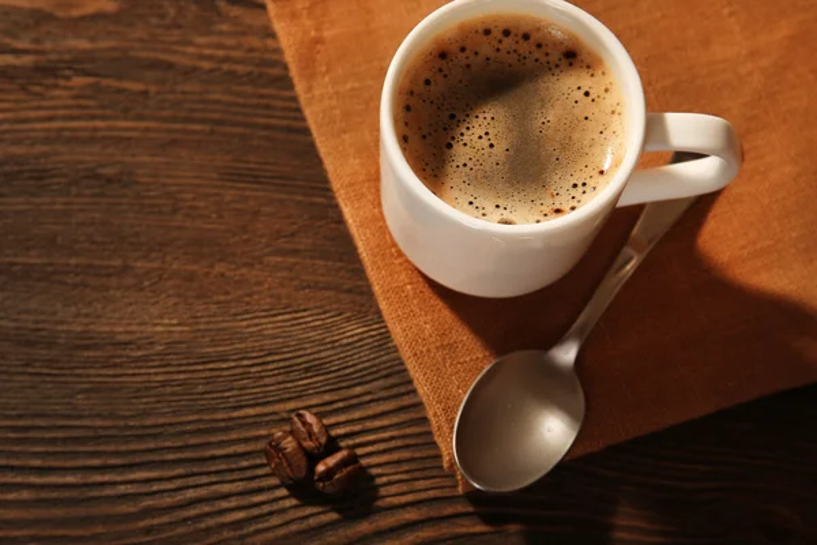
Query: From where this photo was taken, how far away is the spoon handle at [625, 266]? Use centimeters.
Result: Somewhere near 32.4 cm.
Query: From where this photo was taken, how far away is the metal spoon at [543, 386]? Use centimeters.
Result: Somewhere near 32.1 cm.
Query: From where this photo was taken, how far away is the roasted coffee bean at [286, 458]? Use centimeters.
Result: Somewhere near 32.2 cm.
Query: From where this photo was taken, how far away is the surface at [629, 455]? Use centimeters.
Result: Somewhere near 33.1 cm.
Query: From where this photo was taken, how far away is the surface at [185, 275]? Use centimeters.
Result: Somewhere near 33.6 cm.
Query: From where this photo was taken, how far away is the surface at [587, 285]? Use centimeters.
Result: Somewhere near 32.8 cm.
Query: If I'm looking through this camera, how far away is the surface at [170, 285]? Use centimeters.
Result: The camera is 33.6 cm from the surface at [170, 285].
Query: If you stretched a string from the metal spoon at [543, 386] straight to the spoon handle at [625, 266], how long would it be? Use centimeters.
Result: That's roughly 3.5 cm.
